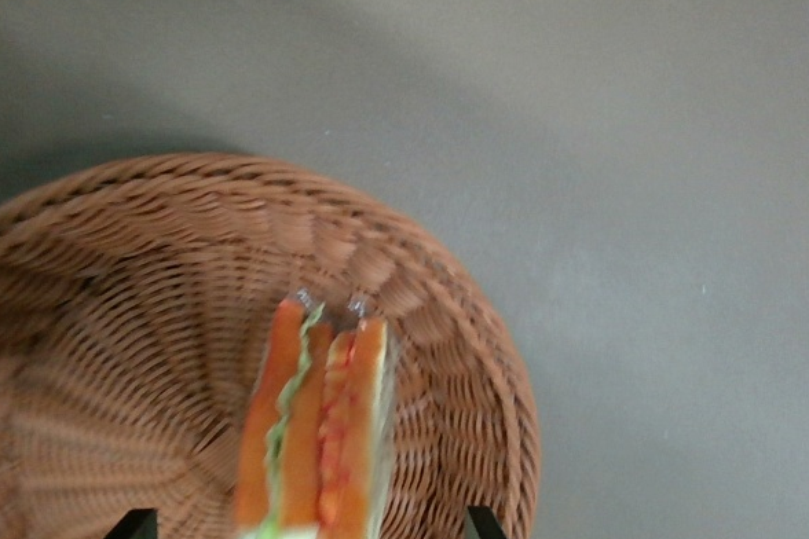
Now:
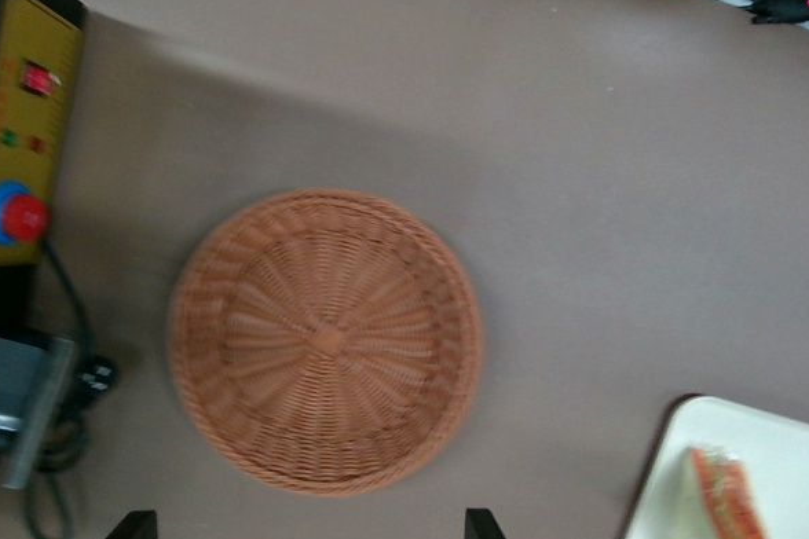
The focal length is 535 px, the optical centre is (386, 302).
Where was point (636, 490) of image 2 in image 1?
out of view
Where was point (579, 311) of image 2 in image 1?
[674, 479]
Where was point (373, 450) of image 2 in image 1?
out of view
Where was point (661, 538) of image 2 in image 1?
out of view
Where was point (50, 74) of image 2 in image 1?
out of view
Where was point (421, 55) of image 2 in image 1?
out of view
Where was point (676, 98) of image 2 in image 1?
out of view
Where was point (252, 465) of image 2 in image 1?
out of view
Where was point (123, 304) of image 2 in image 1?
out of view
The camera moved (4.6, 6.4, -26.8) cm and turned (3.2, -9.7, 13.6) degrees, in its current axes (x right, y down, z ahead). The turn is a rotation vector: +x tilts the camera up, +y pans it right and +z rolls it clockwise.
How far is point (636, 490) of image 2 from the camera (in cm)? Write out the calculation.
In image 1: out of view, so can't triangulate
Depth ≈ 56.5 cm
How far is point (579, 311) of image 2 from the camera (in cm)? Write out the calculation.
In image 1: (674, 479)
Lens distortion: small
Corrected for the turn = (674, 479) rotated by (-3.2, 9.7, -13.6) degrees = (855, 442)
Disparity in x = 855 - 579 = 276 px
Pixels from centre = 855 - 386 = 469 px
Depth = (focal length * move right - pixels from centre * move ahead) / disparity = (535 * 4.6 - 469 * (-26.8)) / 276 = (2461 - (-12569.2)) / 276 = 15030.2 / 276 = 54.5 cm
